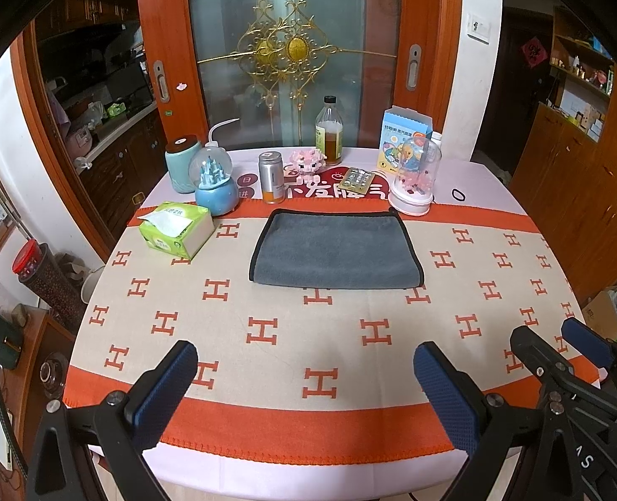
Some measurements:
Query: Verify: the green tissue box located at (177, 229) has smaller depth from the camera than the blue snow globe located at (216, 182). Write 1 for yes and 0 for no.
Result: 1
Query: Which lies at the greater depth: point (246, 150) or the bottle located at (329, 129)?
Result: point (246, 150)
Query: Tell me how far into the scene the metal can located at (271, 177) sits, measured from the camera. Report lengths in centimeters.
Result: 53.7
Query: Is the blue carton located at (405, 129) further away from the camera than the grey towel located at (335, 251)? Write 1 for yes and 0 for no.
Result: 1
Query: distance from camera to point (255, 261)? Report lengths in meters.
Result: 0.428
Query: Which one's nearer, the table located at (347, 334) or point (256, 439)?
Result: point (256, 439)
